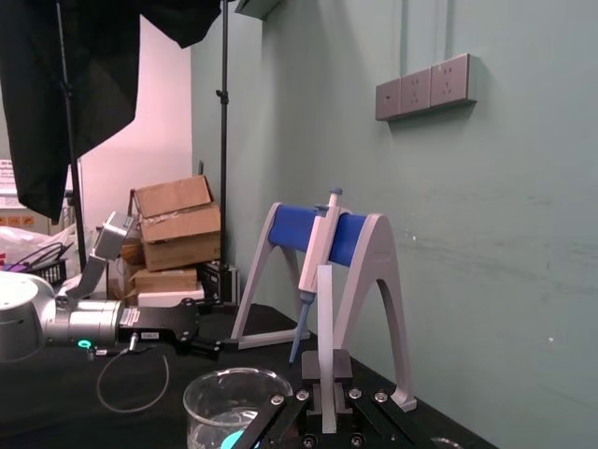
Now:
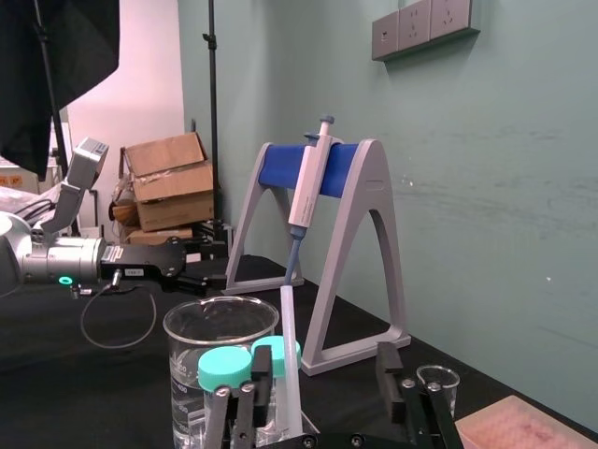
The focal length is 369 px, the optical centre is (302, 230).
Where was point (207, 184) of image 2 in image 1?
[214, 226]
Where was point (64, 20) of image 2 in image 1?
[88, 77]
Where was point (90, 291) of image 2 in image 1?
[105, 352]
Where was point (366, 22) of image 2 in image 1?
[370, 86]
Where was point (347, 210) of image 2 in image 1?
[355, 279]
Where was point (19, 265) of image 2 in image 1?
[42, 329]
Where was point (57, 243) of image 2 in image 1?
[79, 307]
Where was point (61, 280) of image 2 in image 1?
[80, 343]
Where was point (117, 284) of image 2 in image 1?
[133, 349]
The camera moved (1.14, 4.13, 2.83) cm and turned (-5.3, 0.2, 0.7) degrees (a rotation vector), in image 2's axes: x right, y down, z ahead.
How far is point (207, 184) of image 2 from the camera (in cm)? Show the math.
Match in image 1: (214, 226)
Lens distortion: small
With the camera's turn undone = (214, 226) rotated by (5.3, -0.2, -0.7) degrees = (212, 193)
Parallax in y = 193 - 184 = 9 px, too small to triangulate
Depth by eye ≈ 183.8 cm
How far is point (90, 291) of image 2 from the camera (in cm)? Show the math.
Match in image 1: (105, 352)
Lens distortion: small
With the camera's turn undone = (105, 352) rotated by (5.3, -0.2, -0.7) degrees = (110, 318)
Parallax in y = 318 - 291 = 27 px
Pixels from centre = 318 - 230 = 88 px
Depth = (focal length × move down - pixels from centre × move ahead) / parallax = (369 × 4.13 - 88 × 2.83) / 27 = (1523.97 - 249.04) / 27 = 1274.93 / 27 = 47.2 cm
